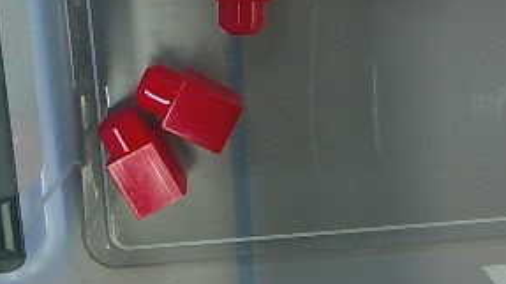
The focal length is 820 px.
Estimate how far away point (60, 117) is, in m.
0.462
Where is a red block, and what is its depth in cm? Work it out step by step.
Location: (200, 108)
Edges: (141, 83), (234, 126)
Apparent size = √((234 - 141)² + (126 - 83)²) = 102 px
Physical size ≈ 5.5 cm
Distance = focal length · physical size / apparent size = 820 · 5.5 / 102 = 44.2 cm
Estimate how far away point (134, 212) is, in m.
0.453
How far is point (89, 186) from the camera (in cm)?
48.4
